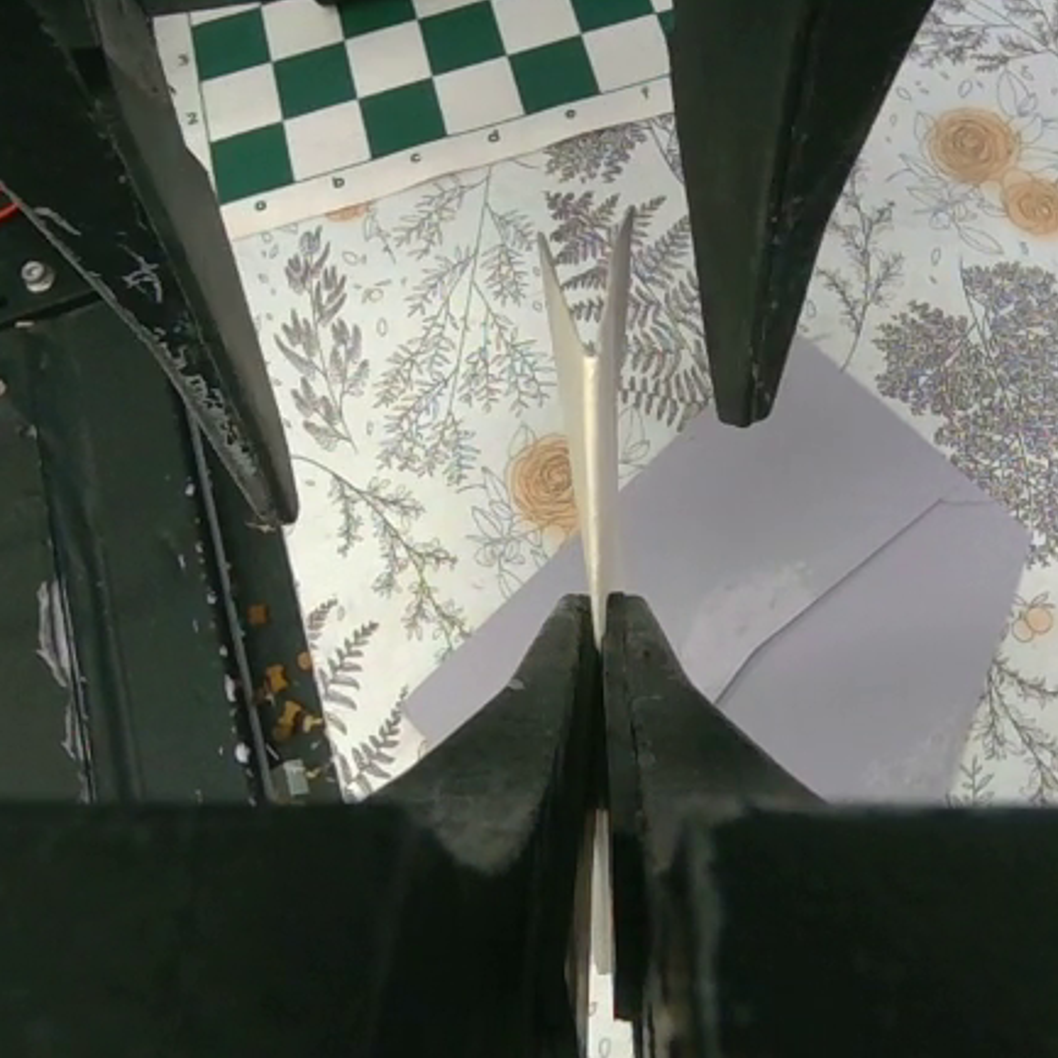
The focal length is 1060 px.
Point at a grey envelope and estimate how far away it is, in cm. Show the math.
Location: (817, 548)
Endpoints: (672, 442), (973, 707)
Span in the image = √((973 − 672)² + (707 − 442)²) = 401 px
Physical span ≈ 15.2 cm
Distance = focal length × physical span ÷ span in the image = 1060 × 15.2 ÷ 401 = 40.2 cm
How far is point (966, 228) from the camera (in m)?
0.45
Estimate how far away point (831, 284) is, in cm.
44.9
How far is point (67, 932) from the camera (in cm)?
3.1
